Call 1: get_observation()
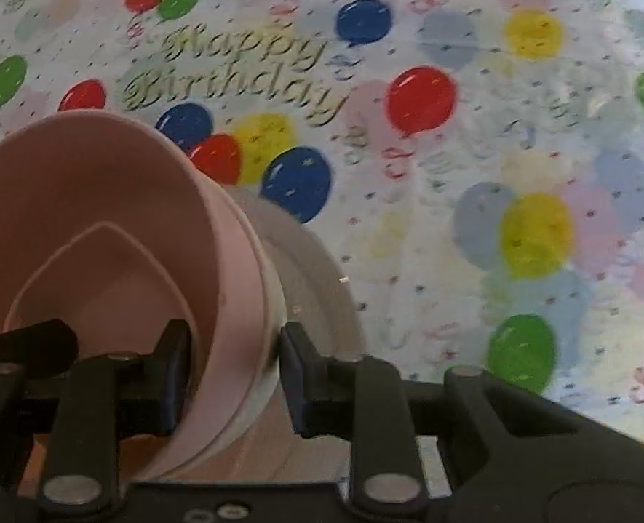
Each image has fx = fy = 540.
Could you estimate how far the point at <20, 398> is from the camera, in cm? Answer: 8.0 cm.
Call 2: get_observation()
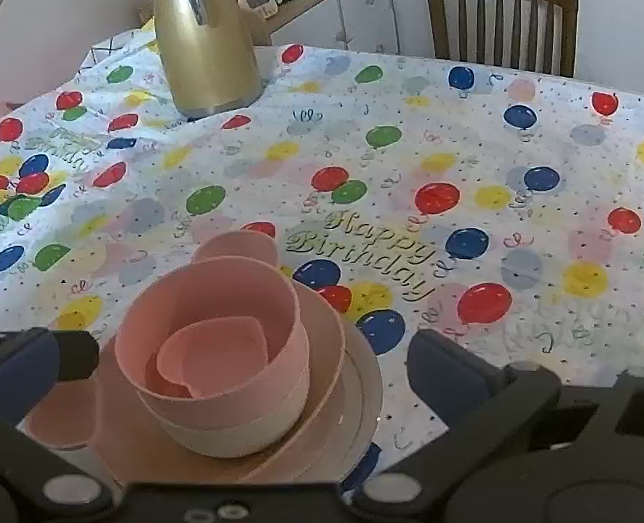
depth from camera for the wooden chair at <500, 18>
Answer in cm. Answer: 127.6 cm.
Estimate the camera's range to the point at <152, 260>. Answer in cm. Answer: 54.7 cm.
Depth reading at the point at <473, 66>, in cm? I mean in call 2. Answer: 77.0 cm.
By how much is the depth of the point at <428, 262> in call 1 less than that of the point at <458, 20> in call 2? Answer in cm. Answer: 107.2 cm.
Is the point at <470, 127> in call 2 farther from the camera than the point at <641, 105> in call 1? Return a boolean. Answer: True
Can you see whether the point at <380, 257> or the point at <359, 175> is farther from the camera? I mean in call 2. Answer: The point at <359, 175>.
